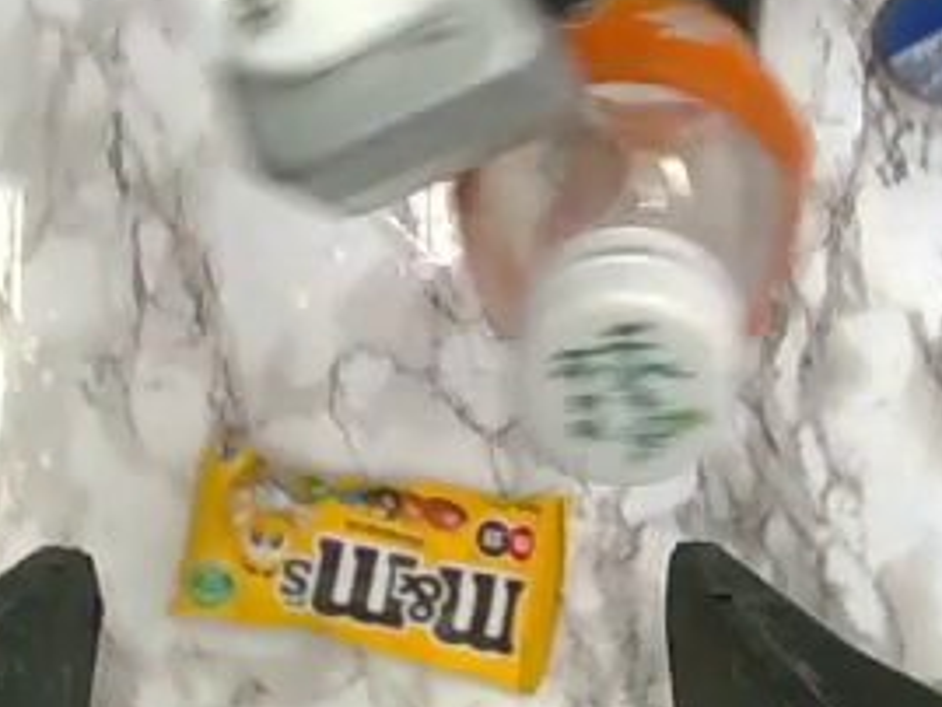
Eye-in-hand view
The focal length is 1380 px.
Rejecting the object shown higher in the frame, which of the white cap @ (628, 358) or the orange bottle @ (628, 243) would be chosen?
the white cap
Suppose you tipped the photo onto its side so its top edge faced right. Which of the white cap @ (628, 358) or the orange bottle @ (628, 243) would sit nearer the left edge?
the white cap
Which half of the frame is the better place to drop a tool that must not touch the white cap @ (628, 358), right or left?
left
